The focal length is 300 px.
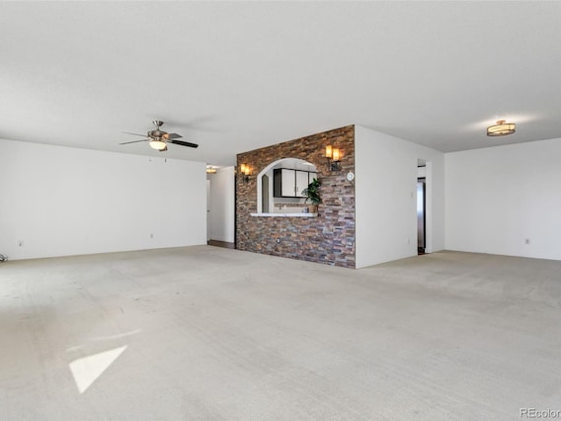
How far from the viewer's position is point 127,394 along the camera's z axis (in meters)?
1.78

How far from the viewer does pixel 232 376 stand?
2.03 metres

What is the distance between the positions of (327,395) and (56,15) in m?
3.58

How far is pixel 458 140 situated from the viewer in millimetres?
7412

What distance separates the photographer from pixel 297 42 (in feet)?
9.79

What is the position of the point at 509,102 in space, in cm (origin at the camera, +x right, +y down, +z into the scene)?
(350, -166, 480)

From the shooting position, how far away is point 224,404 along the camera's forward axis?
1.72m

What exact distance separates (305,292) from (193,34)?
3.31 meters

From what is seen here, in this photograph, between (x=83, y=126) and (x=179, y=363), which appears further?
(x=83, y=126)

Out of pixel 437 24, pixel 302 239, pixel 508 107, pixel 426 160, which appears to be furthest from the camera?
pixel 426 160

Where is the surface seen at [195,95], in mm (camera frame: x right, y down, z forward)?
(-1242, -1662, 4304)

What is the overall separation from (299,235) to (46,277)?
4874 millimetres

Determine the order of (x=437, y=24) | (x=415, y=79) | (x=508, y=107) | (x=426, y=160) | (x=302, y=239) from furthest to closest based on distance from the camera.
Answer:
(x=426, y=160)
(x=302, y=239)
(x=508, y=107)
(x=415, y=79)
(x=437, y=24)

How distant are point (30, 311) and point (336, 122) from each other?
5.38 metres

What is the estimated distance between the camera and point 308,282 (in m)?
4.75

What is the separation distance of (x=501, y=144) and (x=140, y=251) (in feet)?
32.9

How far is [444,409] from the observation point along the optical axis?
68.4 inches

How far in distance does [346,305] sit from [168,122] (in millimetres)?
4486

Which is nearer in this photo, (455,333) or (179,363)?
(179,363)

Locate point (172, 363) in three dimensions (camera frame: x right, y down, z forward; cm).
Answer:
(-80, 112, 217)

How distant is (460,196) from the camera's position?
28.7ft

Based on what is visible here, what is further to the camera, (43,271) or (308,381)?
(43,271)

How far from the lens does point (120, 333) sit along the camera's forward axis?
2.69 m
